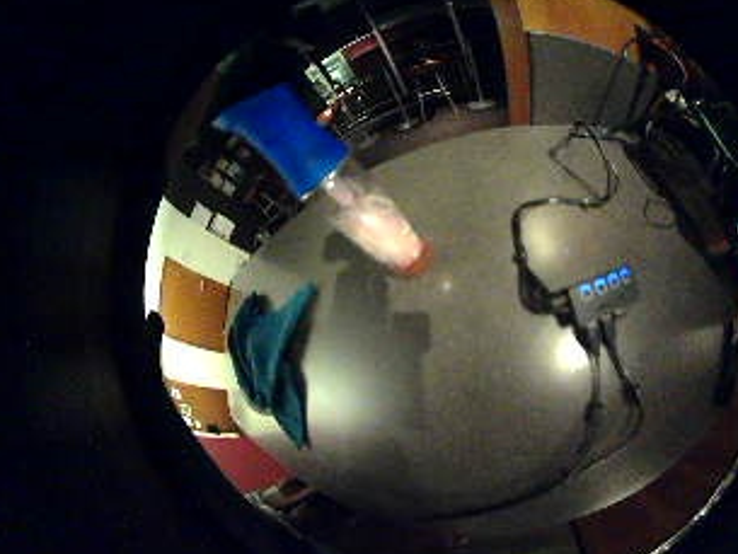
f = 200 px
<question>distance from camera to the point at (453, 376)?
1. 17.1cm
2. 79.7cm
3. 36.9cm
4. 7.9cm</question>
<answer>1</answer>
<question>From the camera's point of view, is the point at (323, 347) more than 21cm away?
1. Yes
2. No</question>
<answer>1</answer>
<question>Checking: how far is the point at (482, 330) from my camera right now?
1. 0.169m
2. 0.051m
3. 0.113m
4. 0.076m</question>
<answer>1</answer>
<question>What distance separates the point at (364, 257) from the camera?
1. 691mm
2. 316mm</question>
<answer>2</answer>
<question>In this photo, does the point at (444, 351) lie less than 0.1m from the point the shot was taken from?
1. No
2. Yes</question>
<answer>1</answer>
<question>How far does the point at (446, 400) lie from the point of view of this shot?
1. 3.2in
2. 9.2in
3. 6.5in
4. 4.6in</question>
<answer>3</answer>
